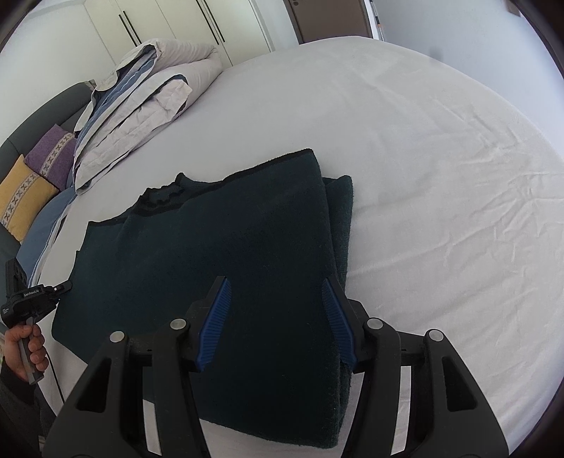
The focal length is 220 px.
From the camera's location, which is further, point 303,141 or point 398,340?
point 303,141

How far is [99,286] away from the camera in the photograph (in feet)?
0.722

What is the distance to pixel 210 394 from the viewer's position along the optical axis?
11.2 cm

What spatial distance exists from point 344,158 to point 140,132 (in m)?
0.654

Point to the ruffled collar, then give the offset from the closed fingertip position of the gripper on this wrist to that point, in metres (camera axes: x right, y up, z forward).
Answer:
[162, 196], offset (-0.170, 0.082, 0.165)

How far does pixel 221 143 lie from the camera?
13.60 inches

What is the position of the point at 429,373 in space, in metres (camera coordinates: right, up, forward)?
(0.049, -0.047, 0.046)

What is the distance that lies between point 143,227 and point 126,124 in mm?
556

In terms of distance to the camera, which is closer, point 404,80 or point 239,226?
point 239,226

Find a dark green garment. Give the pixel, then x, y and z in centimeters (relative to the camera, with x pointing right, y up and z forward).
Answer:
[219,254], at (-4.9, -2.3, 18.3)

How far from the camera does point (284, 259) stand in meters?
0.157

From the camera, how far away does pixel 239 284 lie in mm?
158

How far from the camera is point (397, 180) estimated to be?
18.4cm

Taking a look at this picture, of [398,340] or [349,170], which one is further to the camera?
[349,170]

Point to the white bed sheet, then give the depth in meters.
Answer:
(423, 159), 0.187 meters

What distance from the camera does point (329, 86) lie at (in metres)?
0.369

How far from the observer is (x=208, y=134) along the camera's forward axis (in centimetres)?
39.8

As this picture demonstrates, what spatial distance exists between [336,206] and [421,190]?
0.085 m

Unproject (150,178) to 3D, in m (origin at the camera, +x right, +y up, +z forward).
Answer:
(-0.250, 0.096, 0.380)

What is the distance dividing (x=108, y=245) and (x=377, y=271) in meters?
0.351
